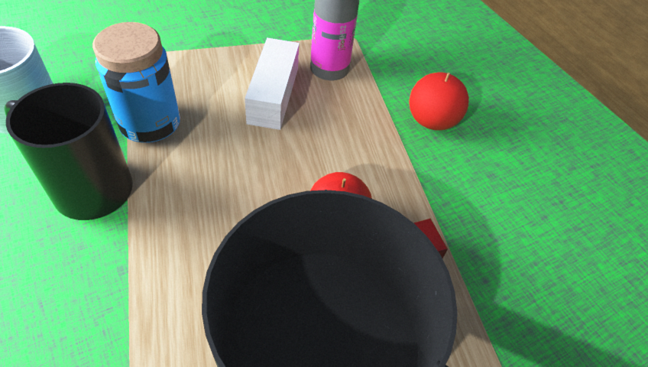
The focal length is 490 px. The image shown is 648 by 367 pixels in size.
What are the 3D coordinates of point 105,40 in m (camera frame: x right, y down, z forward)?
(-0.198, -0.129, 0.446)

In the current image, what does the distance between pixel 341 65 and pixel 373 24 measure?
5.16 inches

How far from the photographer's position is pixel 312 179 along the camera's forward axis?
0.507 m

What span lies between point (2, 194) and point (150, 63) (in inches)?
7.54

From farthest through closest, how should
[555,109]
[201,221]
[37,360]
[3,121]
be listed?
1. [555,109]
2. [3,121]
3. [201,221]
4. [37,360]

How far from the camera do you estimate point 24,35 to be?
19.43 inches

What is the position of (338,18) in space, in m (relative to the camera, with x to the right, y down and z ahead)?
(0.016, -0.178, 0.533)

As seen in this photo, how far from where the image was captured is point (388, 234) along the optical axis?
395 millimetres

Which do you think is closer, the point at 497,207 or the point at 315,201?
the point at 315,201

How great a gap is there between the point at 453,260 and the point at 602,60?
1.653m

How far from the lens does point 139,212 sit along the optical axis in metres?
0.467

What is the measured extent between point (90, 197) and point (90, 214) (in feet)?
0.080

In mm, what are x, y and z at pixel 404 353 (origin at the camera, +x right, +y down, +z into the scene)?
(66, 138, 401)

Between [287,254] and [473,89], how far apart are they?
33.3 cm

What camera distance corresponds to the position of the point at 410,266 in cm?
39.5

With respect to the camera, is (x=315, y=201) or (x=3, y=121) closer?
(x=315, y=201)

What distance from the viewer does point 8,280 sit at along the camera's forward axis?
418 mm

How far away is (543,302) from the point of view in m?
0.445

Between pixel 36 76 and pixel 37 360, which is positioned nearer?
pixel 37 360

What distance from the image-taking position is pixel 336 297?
426 mm

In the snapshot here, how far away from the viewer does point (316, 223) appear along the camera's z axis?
0.412 metres

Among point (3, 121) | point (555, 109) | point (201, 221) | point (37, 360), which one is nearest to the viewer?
point (37, 360)

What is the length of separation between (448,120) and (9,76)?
0.435 metres
